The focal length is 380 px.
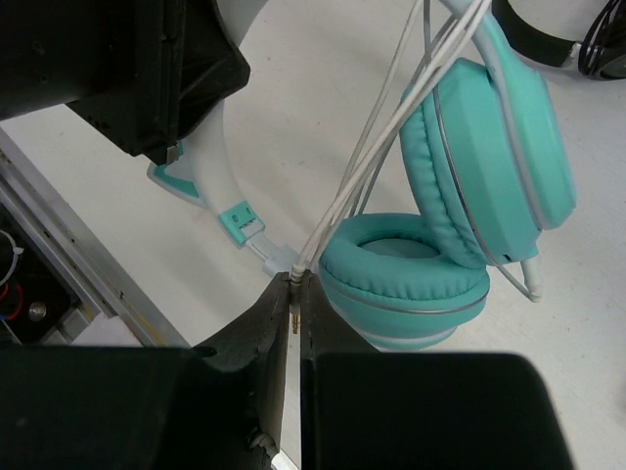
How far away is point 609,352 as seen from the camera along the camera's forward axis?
12.34 inches

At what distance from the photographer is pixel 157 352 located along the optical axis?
3.4cm

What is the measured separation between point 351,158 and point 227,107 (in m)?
0.149

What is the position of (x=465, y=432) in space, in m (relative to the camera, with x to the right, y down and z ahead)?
(0.012, 0.015, 0.030)

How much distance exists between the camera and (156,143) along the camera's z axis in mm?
151

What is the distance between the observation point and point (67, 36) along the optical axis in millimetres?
111

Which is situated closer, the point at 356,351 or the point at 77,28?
the point at 356,351

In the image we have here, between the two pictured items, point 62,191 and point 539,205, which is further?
point 62,191

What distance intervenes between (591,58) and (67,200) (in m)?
0.528

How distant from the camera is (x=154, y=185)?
1.322 ft

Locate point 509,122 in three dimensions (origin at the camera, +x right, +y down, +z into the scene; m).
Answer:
(0.071, -0.042, 0.137)

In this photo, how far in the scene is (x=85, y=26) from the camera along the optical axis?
11.4 cm

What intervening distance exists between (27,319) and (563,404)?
0.509 meters

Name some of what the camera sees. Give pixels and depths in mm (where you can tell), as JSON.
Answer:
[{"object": "thin white cable", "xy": [378, 157]}, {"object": "headphones", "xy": [469, 166], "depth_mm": 142}]

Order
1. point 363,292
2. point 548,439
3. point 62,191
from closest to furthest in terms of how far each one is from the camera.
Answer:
1. point 548,439
2. point 363,292
3. point 62,191

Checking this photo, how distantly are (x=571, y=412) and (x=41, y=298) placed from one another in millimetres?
506

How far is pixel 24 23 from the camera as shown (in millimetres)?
101

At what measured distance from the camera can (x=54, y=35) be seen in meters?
0.108
